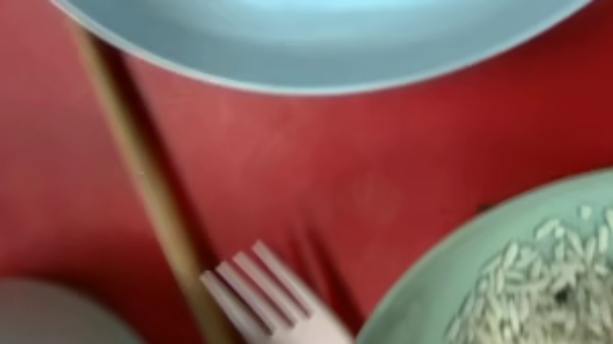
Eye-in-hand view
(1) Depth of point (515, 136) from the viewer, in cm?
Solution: In this image, the depth of point (515, 136) is roughly 14.1 cm.
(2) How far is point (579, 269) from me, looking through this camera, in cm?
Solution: Along the camera's viewing axis, point (579, 269) is 14.0 cm out.
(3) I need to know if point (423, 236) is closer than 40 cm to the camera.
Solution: Yep
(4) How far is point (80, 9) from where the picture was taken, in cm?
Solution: In this image, the depth of point (80, 9) is roughly 15.0 cm.
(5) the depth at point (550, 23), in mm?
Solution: The camera is separated from point (550, 23) by 117 mm.
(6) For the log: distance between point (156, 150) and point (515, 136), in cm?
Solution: The segment joining point (156, 150) and point (515, 136) has a length of 8.9 cm.
